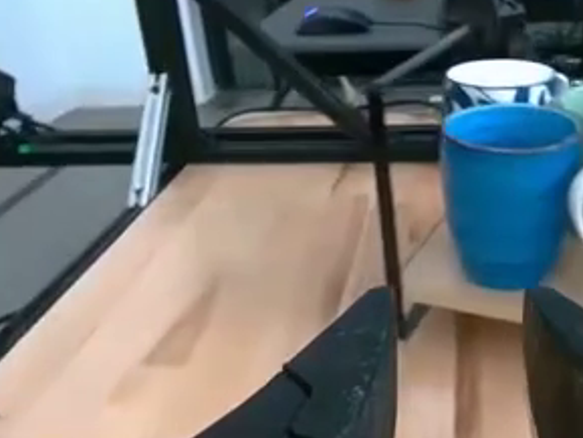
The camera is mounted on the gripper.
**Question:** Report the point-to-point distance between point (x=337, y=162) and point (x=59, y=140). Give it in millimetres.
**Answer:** They're about 358 mm apart.

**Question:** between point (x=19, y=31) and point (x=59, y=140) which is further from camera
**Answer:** The more distant is point (x=19, y=31).

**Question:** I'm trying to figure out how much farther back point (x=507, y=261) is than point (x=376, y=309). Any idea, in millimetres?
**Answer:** Point (x=507, y=261) is farther by 296 mm.

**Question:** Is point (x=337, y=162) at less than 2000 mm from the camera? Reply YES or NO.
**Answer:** YES

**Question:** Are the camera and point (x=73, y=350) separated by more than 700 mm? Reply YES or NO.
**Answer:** NO

